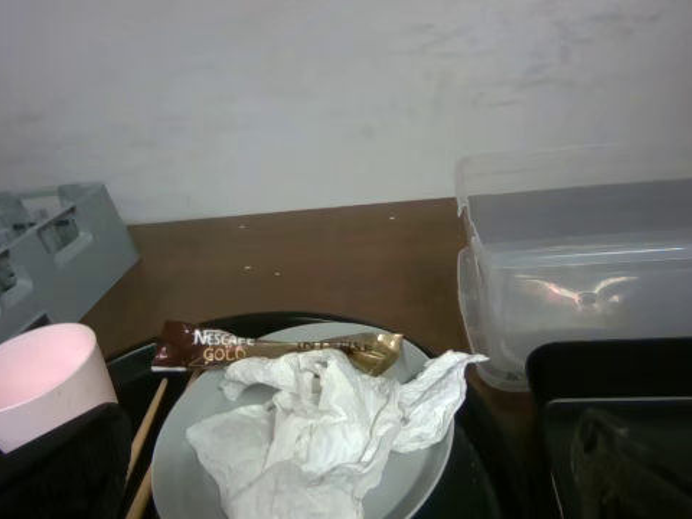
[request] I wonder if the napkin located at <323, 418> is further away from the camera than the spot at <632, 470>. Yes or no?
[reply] Yes.
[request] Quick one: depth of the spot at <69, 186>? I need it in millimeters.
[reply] About 566 mm.
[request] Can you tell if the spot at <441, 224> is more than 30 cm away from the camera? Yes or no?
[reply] Yes.
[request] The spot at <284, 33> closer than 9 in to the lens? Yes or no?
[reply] No.
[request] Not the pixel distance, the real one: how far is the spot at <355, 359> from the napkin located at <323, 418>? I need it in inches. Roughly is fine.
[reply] About 2 in.
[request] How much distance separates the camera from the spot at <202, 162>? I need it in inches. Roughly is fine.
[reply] About 25 in.
